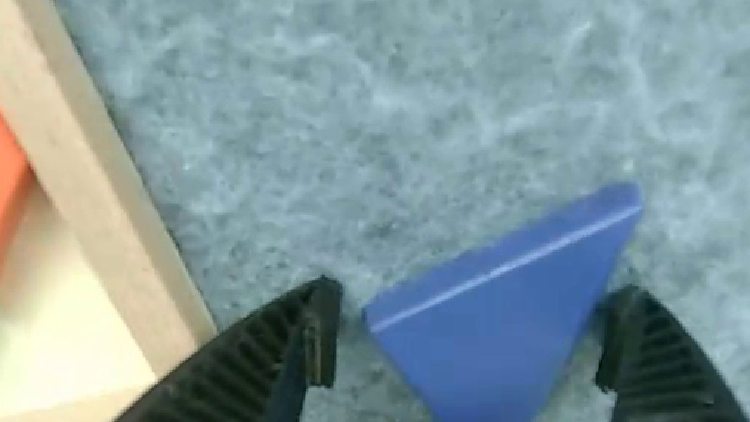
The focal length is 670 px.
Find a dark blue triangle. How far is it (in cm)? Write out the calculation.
Pixel: (482, 332)
Endpoints: (424, 401), (622, 250)
Apparent size = √((622 - 424)² + (401 - 250)²) = 249 px
Actual size ≈ 4.1 cm
Distance from the camera = focal length × actual size / apparent size = 670 × 4.1 / 249 = 11.0 cm
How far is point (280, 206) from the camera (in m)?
0.104
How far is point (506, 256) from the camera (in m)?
0.103
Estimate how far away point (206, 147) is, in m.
0.099
